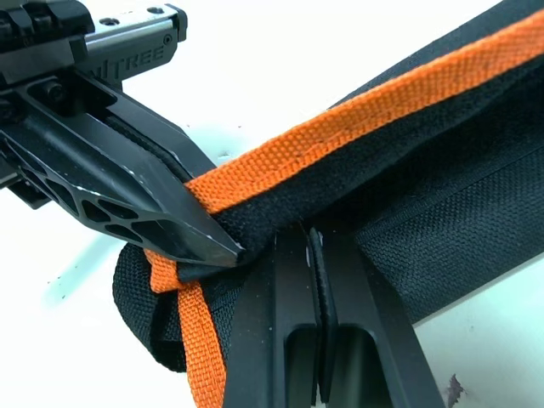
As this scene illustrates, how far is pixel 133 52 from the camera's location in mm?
112

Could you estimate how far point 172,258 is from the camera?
8.4 cm

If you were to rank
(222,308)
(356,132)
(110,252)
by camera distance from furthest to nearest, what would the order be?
(110,252) > (222,308) > (356,132)

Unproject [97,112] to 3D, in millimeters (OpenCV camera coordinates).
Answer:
(-50, -25, 96)

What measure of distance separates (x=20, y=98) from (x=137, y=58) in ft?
0.14

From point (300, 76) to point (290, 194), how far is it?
0.11 m

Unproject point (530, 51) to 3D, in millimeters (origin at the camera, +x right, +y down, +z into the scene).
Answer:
(50, -29, 64)

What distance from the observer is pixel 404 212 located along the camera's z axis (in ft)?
0.31

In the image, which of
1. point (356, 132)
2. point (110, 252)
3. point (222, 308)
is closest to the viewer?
point (356, 132)

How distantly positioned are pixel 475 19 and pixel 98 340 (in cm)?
15.1

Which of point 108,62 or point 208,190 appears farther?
point 108,62

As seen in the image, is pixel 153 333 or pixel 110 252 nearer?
pixel 153 333

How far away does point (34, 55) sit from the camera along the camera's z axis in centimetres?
8.6

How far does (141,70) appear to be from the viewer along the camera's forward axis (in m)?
0.12

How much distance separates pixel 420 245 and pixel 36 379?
0.443 feet

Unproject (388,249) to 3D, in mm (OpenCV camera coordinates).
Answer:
(32, 13, 91)

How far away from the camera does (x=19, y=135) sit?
0.08 meters

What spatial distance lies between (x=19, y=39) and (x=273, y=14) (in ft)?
0.54

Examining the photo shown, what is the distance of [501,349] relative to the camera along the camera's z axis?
0.276 ft

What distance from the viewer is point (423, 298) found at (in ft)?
0.29

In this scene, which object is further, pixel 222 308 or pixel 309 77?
pixel 309 77

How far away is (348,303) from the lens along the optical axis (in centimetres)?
6.2

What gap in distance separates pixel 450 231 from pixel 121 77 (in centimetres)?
11.3
